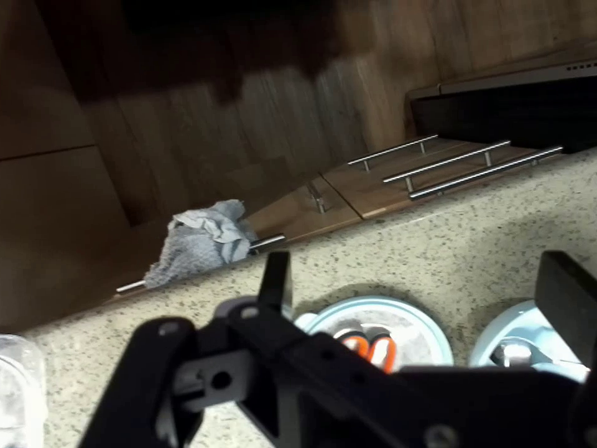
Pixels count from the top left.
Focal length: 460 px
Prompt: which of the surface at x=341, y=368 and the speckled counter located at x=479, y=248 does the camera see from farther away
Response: the speckled counter located at x=479, y=248

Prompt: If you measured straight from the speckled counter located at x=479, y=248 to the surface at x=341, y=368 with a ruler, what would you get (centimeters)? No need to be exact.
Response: about 43 centimeters

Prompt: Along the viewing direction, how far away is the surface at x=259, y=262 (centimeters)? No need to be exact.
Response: about 47 centimeters

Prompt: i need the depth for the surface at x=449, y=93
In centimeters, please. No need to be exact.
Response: about 97 centimeters

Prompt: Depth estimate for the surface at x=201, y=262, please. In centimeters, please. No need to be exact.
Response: about 53 centimeters

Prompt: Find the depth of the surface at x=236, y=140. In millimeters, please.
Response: about 1247 millimeters

